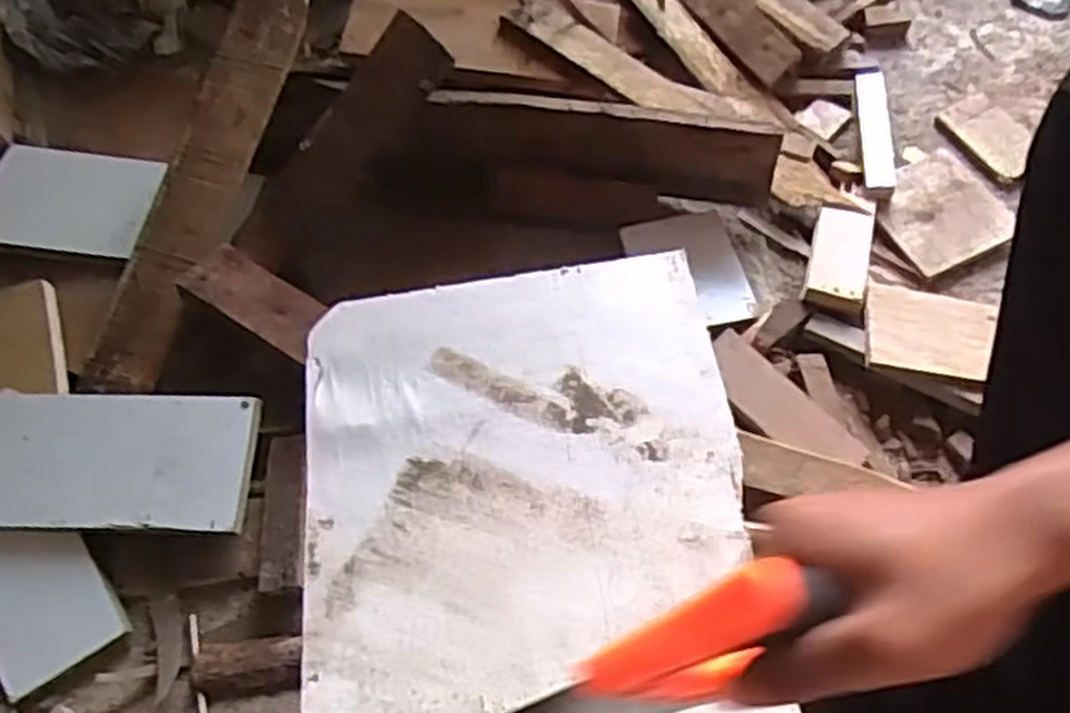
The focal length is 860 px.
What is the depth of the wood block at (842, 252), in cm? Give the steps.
Opposite edges: (849, 210), (831, 309)
True size ≈ 9.9 cm
Size in the image = √((849 - 831)² + (309 - 210)²) = 101 px
Distance = focal length × true size / size in the image = 860 × 9.9 / 101 = 84.3 cm
